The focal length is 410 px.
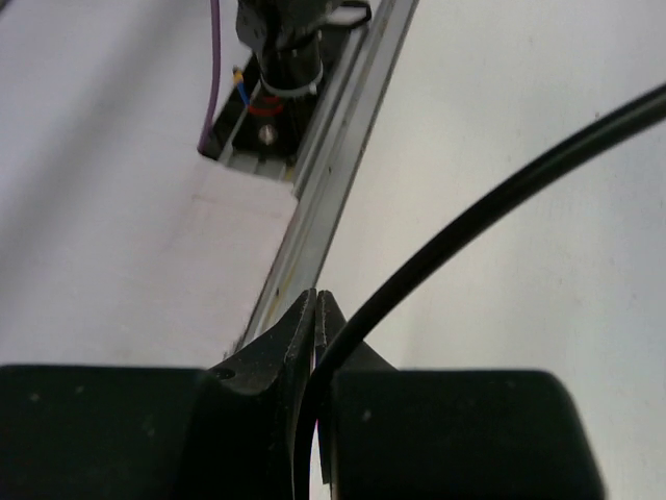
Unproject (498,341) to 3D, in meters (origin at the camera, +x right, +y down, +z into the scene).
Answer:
(0.126, 0.065, 0.310)

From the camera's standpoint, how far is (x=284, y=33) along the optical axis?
1.089 ft

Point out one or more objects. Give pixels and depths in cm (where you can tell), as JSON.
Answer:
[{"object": "ribbed metal rail", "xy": [333, 177], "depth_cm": 39.3}, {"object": "purple cable", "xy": [215, 52]}, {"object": "cord", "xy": [500, 198]}]

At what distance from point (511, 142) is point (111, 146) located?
1.342 feet

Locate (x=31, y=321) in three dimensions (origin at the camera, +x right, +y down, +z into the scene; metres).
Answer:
(-0.261, 0.056, 0.349)

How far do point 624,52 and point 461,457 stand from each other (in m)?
0.54

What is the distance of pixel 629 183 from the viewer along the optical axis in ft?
1.17

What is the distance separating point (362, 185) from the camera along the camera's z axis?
38.1cm

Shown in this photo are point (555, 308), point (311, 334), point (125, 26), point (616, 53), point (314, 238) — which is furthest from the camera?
point (125, 26)

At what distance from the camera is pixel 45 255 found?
1.237 feet

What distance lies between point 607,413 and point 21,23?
774mm

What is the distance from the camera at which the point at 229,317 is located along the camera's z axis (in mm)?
334

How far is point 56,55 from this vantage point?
0.50 metres

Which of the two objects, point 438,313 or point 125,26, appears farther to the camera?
point 125,26

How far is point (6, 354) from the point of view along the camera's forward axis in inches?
13.28

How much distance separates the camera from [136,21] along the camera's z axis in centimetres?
52.0

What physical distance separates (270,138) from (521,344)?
29.4cm

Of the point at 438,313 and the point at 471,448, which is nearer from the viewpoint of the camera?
the point at 471,448
